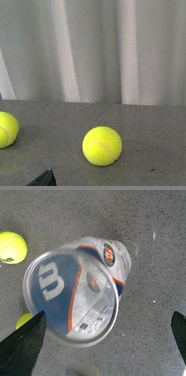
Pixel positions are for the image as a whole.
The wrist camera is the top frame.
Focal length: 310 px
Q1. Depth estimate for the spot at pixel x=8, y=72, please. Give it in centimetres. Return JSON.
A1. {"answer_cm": 74.9}

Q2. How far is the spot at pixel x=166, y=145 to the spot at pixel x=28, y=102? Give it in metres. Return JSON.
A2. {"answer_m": 0.360}

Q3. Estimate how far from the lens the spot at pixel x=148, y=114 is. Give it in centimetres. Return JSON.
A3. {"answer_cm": 67.4}

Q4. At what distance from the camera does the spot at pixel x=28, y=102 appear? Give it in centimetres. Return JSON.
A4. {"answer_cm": 76.7}

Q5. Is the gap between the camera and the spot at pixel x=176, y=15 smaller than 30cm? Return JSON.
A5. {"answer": false}

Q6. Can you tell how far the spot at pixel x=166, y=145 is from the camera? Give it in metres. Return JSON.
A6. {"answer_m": 0.566}

